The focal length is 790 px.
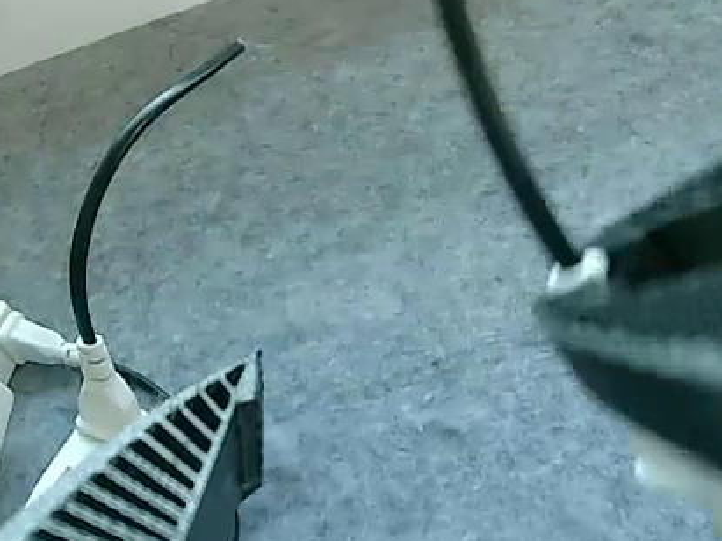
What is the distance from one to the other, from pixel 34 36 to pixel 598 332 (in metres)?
0.438

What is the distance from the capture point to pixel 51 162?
1.304 ft

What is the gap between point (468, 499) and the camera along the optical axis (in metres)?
0.251

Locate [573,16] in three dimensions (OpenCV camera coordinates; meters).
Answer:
(0.101, -0.121, 0.388)

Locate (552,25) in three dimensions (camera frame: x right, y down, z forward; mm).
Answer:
(91, -117, 387)

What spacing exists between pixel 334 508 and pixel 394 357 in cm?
5.9

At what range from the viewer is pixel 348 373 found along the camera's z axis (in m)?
0.287

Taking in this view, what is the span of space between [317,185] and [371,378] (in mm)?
104

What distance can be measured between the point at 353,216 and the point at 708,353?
0.820ft

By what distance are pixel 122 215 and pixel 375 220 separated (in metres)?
0.122

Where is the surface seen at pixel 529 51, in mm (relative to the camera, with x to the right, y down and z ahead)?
(78, -102, 378)

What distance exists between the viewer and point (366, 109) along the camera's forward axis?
37.5 cm

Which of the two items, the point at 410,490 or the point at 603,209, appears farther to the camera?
the point at 603,209

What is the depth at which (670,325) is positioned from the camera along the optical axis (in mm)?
99

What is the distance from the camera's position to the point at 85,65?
1.467 feet

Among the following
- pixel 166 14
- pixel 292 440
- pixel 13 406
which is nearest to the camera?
pixel 292 440

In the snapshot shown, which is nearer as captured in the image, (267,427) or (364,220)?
(267,427)

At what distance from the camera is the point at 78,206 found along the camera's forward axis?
372 millimetres

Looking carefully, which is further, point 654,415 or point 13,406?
point 13,406

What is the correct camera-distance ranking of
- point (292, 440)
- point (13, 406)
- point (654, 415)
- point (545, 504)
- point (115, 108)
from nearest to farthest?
point (654, 415), point (545, 504), point (292, 440), point (13, 406), point (115, 108)

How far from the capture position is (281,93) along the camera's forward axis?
1.296 ft

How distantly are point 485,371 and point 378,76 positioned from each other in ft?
0.572

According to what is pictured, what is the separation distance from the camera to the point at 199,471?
0.345 feet
